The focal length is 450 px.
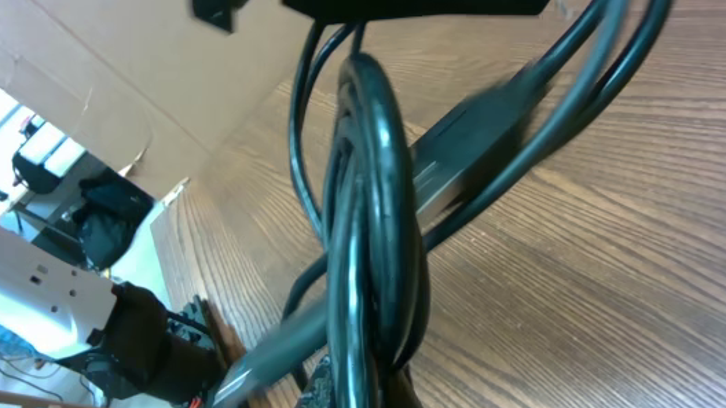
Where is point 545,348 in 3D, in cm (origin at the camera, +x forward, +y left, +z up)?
(31.4, -13.1, -10.4)

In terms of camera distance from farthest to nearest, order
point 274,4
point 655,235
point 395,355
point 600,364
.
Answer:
point 274,4, point 655,235, point 600,364, point 395,355

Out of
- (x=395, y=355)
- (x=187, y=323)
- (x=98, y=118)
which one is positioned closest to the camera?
(x=395, y=355)

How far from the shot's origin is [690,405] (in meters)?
0.25

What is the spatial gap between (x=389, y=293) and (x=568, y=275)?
0.30 m

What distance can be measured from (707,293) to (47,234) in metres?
3.99

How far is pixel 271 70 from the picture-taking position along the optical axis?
3.230 feet

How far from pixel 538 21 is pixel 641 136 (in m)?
0.26

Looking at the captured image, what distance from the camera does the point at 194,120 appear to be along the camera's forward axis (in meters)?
0.94

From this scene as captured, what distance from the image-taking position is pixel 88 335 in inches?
14.69

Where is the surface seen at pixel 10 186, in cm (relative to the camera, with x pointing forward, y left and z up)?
(337.7, 263.2, 13.1)

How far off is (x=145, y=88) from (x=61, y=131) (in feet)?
0.55

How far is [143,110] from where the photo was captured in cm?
88.9

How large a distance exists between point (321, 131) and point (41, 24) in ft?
1.68

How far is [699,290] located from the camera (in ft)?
0.91

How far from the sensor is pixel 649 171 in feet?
1.14

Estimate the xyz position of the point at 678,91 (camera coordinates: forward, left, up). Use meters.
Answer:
(0.377, -0.272, 0.097)

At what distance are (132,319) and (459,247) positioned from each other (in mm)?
308

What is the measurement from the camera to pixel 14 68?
0.78 m

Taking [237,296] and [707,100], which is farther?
[237,296]

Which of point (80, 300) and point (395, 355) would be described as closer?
point (395, 355)

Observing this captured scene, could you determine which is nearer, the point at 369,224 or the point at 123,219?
the point at 369,224

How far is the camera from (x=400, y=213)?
77 mm
